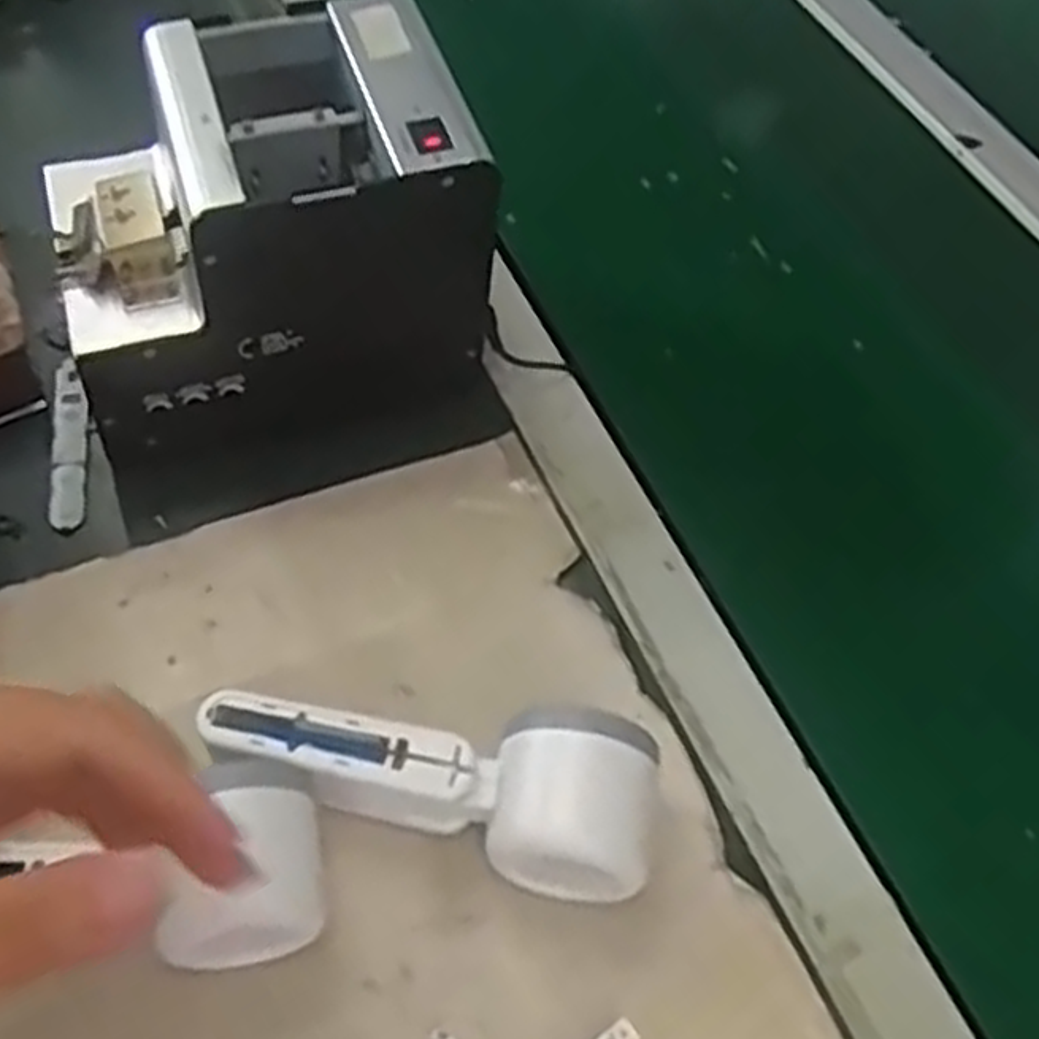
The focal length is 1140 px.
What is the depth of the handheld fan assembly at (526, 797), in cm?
42.3
